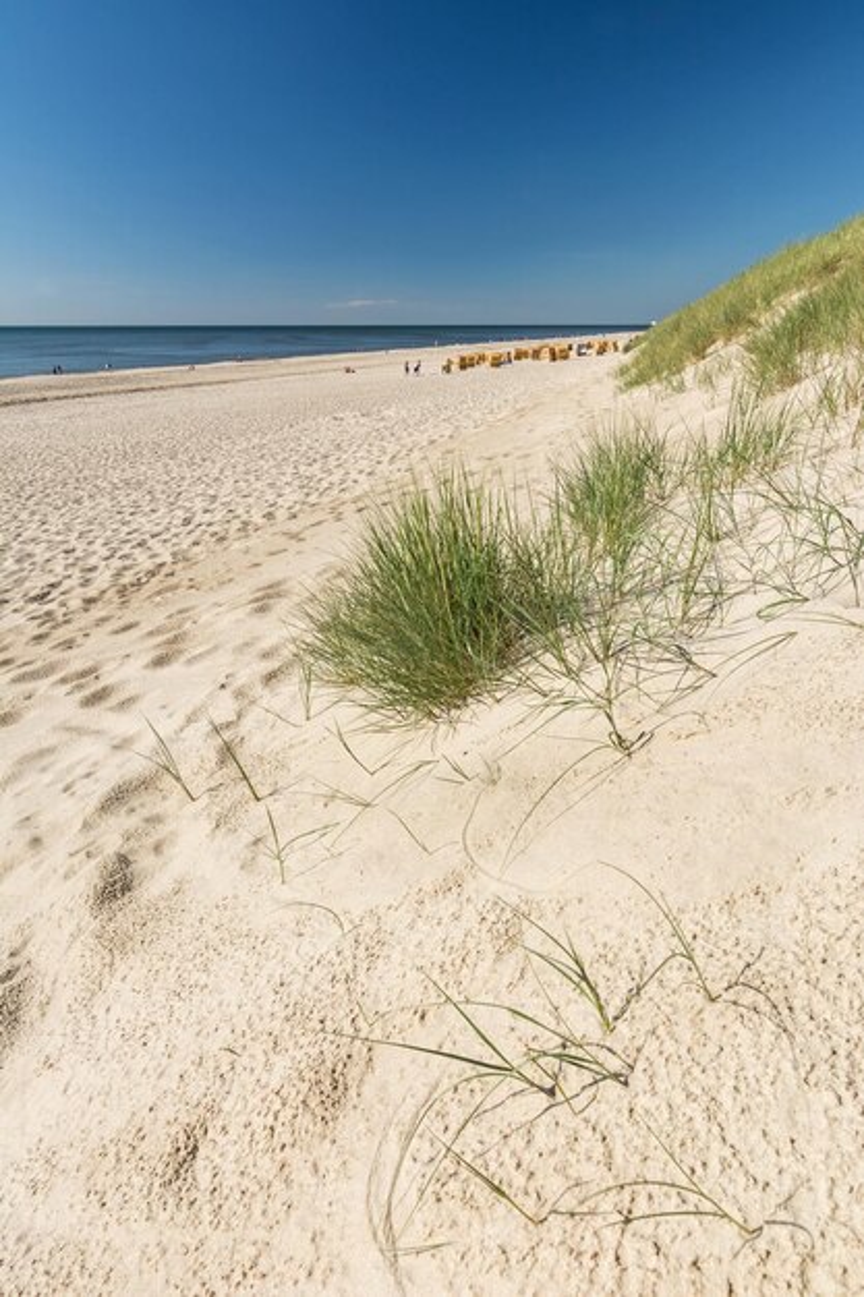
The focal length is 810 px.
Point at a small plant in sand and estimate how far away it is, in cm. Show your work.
Pixel: (166, 763)
Edges: (146, 717), (193, 800)
Apparent span = sqrt((193 - 146)**2 + (800 - 717)**2) = 95 px
Physical span ~ 29.8 cm
Distance = focal length * physical span / apparent span = 810 * 29.8 / 95 = 254.1 cm
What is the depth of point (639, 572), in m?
2.30
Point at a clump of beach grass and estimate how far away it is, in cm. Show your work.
Pixel: (423, 603)
Edges: (371, 701), (483, 485)
Apparent span = sqrt((483 - 371)**2 + (701 - 485)**2) = 243 px
Physical span ~ 67.2 cm
Distance = focal length * physical span / apparent span = 810 * 67.2 / 243 = 224.0 cm
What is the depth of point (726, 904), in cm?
132.4
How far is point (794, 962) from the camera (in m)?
1.22
